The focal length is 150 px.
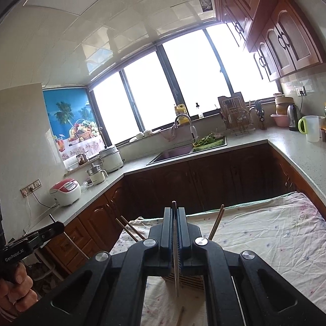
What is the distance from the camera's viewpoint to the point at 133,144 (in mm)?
2154

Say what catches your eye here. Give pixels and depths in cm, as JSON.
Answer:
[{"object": "wooden utensil holder", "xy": [186, 279], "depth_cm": 27.3}]

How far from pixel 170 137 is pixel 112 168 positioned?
825 millimetres

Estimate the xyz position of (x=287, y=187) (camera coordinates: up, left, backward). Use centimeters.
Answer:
(-13.0, -72.8, -68.6)

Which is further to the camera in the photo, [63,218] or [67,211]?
[67,211]

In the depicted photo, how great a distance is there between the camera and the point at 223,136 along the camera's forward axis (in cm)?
151.6

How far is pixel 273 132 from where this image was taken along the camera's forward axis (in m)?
1.08

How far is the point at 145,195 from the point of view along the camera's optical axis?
163.3 centimetres

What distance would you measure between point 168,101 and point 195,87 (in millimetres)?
412

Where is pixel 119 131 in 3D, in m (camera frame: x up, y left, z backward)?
(0.510, 0.698, -2.376)

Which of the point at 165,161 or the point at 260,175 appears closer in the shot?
the point at 260,175

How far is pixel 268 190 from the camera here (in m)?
1.12

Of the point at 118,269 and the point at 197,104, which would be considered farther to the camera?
the point at 197,104

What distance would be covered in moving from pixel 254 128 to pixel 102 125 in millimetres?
2217

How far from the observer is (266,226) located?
1.255 feet

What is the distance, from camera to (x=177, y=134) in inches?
72.09

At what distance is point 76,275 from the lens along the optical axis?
0.05 meters

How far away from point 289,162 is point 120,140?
2.29 m
